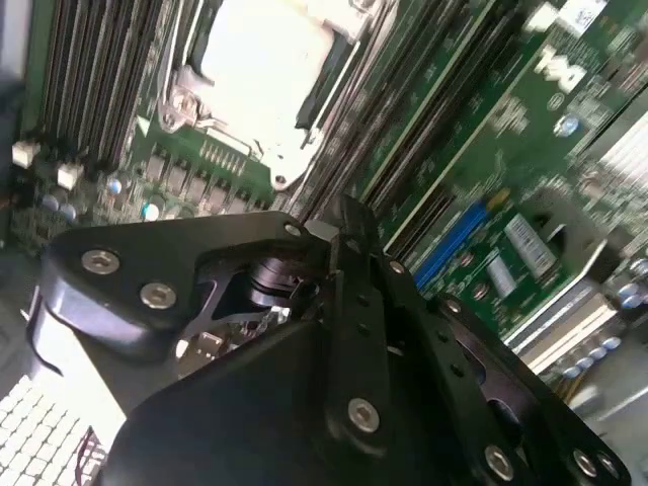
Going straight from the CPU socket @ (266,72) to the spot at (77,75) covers 8.3 cm.
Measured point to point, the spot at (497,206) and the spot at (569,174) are 3.6 cm apart.
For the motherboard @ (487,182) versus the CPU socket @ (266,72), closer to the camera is the CPU socket.
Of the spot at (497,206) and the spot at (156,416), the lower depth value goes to the spot at (156,416).
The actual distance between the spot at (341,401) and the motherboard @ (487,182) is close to 14.6 cm.
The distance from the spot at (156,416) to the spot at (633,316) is 23.5 cm.
